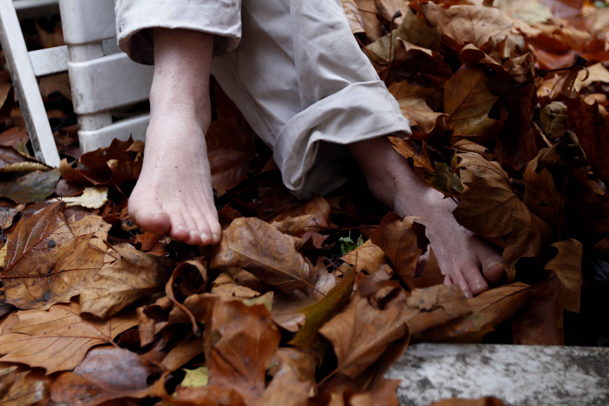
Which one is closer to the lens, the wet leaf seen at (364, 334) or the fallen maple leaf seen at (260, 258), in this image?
the wet leaf
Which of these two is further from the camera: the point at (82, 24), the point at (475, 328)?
the point at (82, 24)
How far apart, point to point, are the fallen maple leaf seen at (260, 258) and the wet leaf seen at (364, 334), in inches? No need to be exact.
6 inches
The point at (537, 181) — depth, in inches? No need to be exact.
29 inches
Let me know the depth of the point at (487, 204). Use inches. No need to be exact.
28 inches
